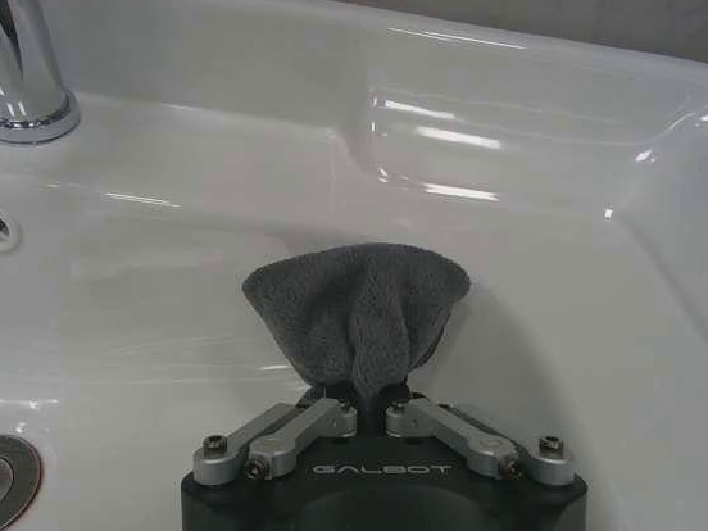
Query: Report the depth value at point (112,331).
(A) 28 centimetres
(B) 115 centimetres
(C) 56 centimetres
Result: (A)
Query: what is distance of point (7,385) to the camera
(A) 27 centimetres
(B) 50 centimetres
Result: (A)
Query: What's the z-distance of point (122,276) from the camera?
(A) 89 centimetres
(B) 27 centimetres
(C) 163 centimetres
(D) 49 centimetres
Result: (B)
